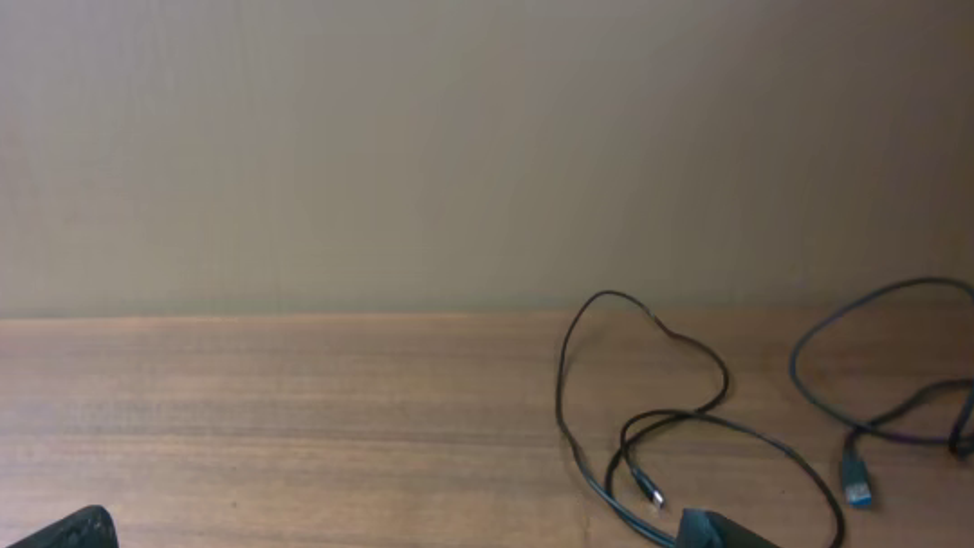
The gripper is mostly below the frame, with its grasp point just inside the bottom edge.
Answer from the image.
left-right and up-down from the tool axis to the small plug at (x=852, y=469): Right by 28 centimeters and down by 16 centimeters.
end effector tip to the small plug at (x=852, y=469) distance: 40 centimeters.
